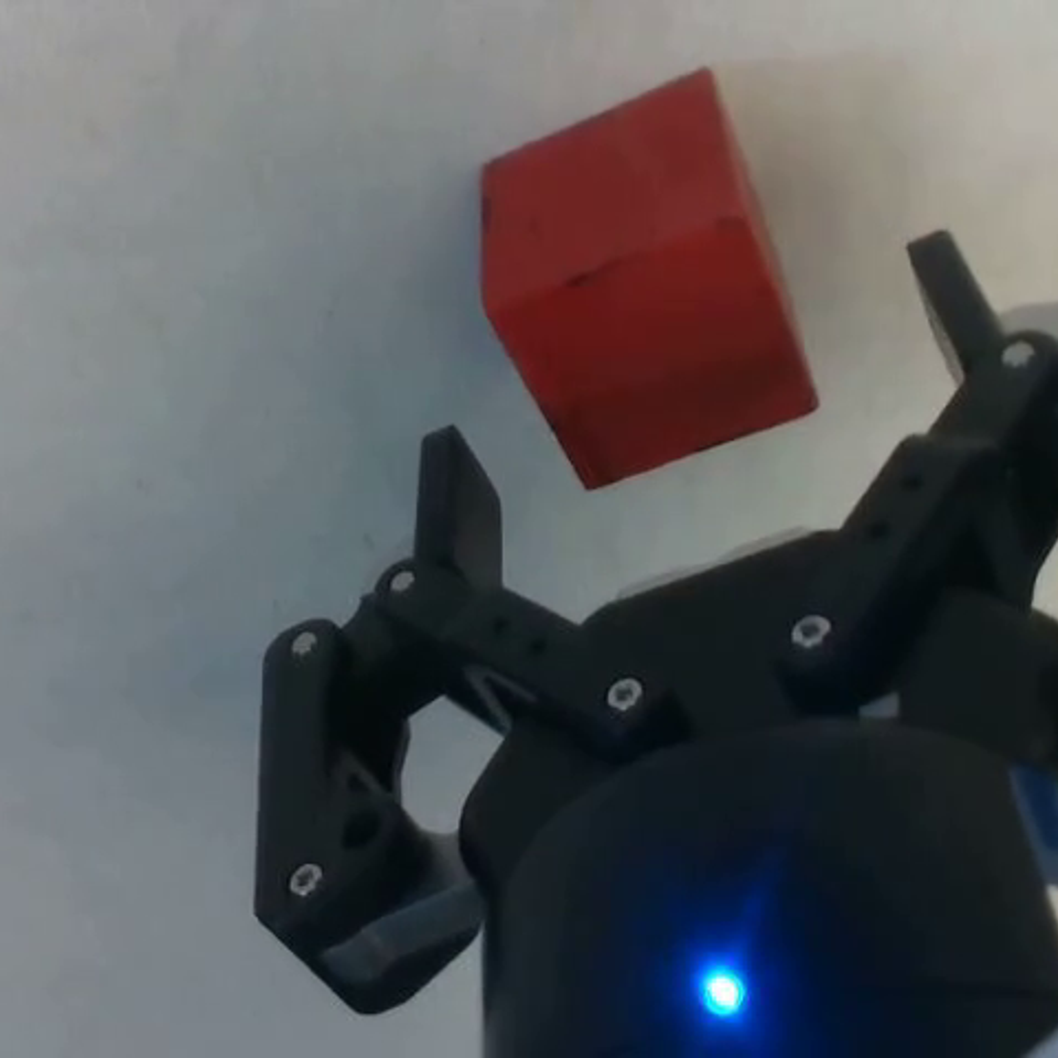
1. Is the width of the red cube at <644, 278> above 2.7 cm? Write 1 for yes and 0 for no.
1
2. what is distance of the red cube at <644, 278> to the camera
It's roughly 8.7 in from the lens.
